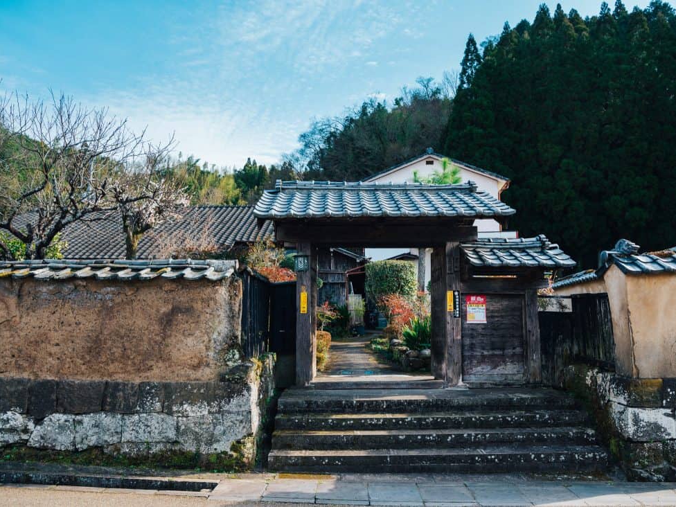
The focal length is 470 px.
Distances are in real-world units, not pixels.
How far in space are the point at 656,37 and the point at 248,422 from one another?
32711mm

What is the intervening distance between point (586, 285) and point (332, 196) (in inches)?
293

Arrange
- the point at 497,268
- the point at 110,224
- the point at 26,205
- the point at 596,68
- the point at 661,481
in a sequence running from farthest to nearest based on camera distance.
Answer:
1. the point at 596,68
2. the point at 110,224
3. the point at 26,205
4. the point at 497,268
5. the point at 661,481

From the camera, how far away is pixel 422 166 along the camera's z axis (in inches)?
1133

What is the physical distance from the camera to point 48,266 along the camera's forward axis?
6599mm

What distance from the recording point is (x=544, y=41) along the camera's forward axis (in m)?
31.3

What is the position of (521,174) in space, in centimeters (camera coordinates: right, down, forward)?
(1154, -495, 2955)

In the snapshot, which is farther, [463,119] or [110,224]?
[463,119]

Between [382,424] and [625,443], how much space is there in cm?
332

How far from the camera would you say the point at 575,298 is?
8159 mm

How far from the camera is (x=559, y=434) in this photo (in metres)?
6.87

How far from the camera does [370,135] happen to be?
1464 inches

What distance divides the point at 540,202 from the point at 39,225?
82.8ft

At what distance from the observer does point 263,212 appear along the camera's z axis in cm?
785

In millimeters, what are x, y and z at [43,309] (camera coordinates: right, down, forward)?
(-4068, 779, 6541)

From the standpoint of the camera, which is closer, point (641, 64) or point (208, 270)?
point (208, 270)

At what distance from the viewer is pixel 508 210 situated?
7.73 metres

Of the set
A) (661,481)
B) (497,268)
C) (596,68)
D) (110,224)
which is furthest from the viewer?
(596,68)

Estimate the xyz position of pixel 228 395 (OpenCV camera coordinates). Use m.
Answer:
(-1.46, 1.90, 6.31)

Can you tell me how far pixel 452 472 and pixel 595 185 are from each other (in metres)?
25.3

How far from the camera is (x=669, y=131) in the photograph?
2602 centimetres

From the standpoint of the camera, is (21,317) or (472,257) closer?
(21,317)

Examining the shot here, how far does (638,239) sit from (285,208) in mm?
25746
